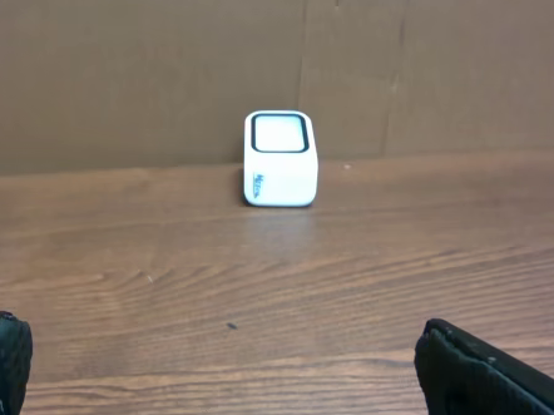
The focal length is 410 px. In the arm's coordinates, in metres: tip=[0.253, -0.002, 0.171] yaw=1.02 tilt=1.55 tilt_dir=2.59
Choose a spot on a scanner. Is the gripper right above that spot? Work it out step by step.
Scanner: at (280, 158)
Going straight down, the gripper lands: below the image
Offset right in the image: about 0.071 m
Offset up in the image: about 0.391 m
Image right, in the arm's axes = (cos(yaw), sin(yaw)) = (cos(1.02), sin(1.02)) = (0.523, 0.852)
Image up, in the arm's axes = (-sin(yaw), cos(yaw)) = (-0.852, 0.523)
Move = offset right * image right + offset up * image up = 0.071 * (0.523, 0.852) + 0.391 * (-0.852, 0.523) = (-0.296, 0.265) m
Target = tip + move = (0.253, -0.002) + (-0.296, 0.265) = (-0.043, 0.263) m
Length of the move = sqrt((-0.296)^2 + 0.265^2) = 0.397 m
Lined up (within 0.02 m)? 0.397 >= 0.02, so no
